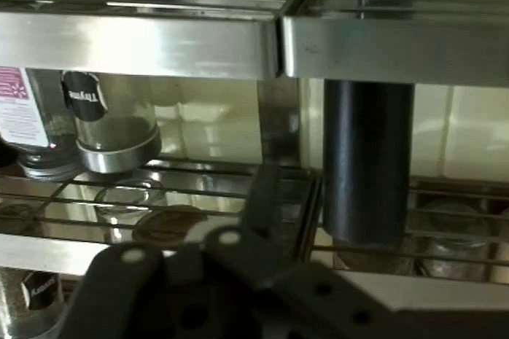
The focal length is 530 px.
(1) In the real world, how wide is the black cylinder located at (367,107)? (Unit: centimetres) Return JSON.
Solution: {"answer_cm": 4}
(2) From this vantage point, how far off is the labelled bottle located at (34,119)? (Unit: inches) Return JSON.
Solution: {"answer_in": 11}
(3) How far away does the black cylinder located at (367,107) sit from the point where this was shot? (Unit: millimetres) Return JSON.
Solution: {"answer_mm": 220}
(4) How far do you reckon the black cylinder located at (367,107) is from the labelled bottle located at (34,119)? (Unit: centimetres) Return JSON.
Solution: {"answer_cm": 18}
